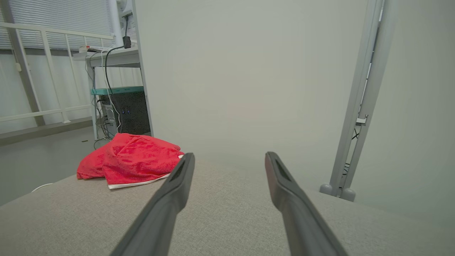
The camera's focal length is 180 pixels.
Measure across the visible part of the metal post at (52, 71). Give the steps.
Physical size ≈ 109.3 cm
Edges: (41, 30), (66, 122)
Apparent size = √((66 − 41)² + (122 − 30)²) = 95 px
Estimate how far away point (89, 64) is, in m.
1.544
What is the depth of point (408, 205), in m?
0.521
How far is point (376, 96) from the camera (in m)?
0.495
